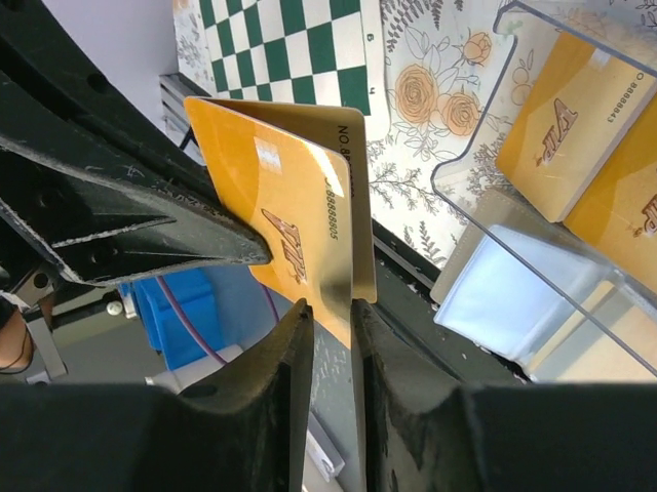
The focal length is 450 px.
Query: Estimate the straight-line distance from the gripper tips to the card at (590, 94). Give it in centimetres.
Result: Roughly 15.5 cm.
